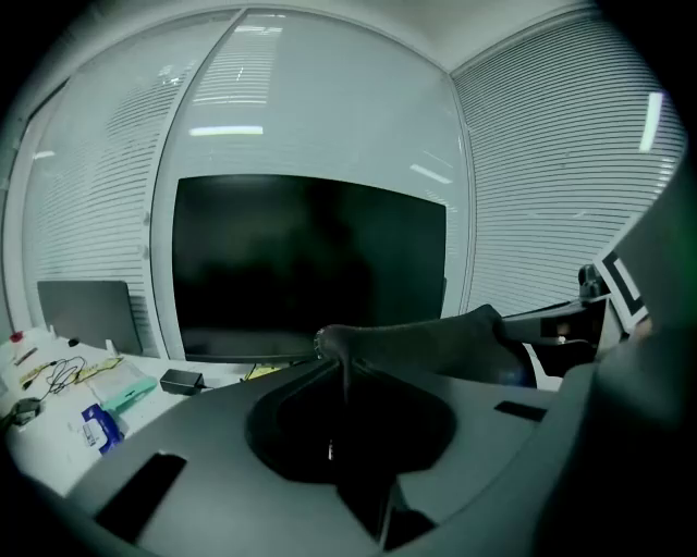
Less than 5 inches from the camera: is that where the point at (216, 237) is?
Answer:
No
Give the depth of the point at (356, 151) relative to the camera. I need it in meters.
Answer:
0.448
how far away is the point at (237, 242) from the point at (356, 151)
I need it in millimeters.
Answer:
457
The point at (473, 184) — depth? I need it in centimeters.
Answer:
64.7
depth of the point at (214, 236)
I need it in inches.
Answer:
9.2
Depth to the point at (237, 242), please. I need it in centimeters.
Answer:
24.8
